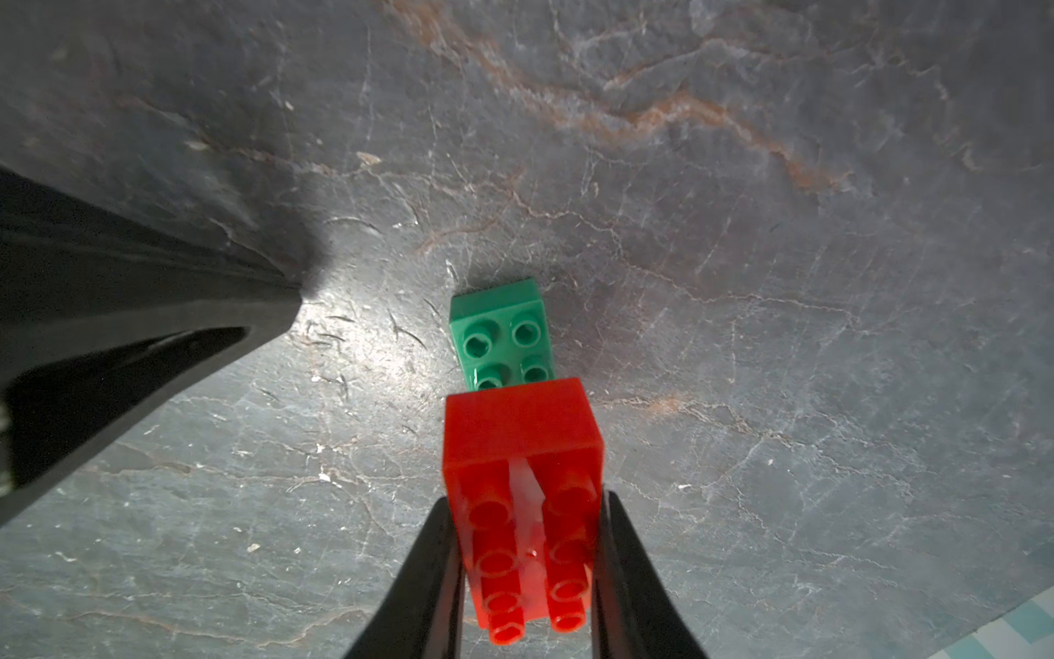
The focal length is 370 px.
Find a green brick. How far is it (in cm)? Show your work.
Position in the image: (499, 328)
Opposite edges: (454, 345), (547, 327)
Span in the image = √((547 - 454)² + (345 - 327)²) = 95 px
Physical span ≈ 3.1 cm
Distance from the camera = focal length × physical span / span in the image = 370 × 3.1 / 95 = 12.1 cm
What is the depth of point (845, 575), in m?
0.254
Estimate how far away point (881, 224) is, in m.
0.145
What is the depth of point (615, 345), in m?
0.153
